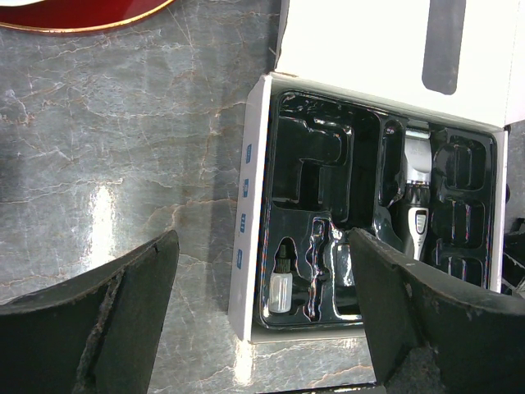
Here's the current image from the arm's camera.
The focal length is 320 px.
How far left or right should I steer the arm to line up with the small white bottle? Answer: Right 13 millimetres
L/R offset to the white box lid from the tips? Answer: Right 82 millimetres
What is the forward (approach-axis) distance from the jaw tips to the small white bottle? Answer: 34 millimetres
